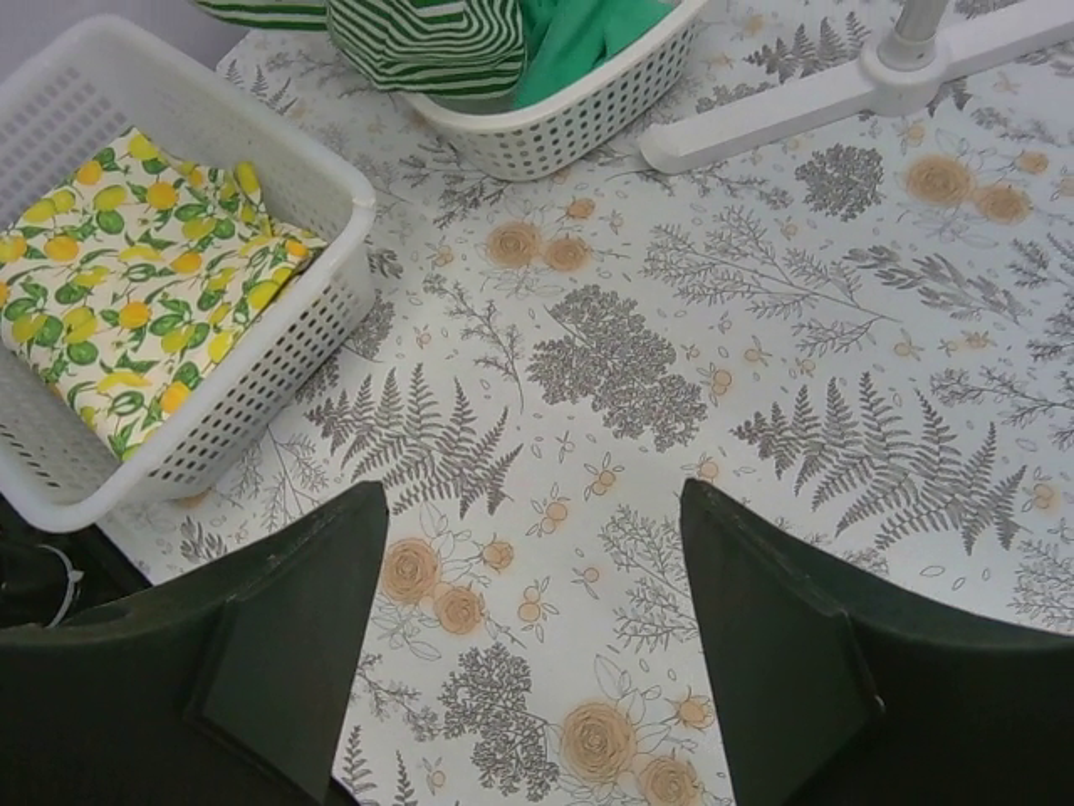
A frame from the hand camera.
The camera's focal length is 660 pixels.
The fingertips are 25.0 cm off the table.
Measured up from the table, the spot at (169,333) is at 4.9 cm.
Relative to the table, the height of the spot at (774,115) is 1.9 cm.
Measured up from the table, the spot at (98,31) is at 10.3 cm.
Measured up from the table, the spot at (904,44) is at 4.3 cm.
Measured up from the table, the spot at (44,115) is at 8.1 cm.
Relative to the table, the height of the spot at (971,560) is 0.0 cm.
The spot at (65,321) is 6.8 cm above the table.
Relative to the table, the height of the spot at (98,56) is 8.9 cm.
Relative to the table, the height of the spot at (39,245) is 7.0 cm.
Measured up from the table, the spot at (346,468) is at 0.0 cm.
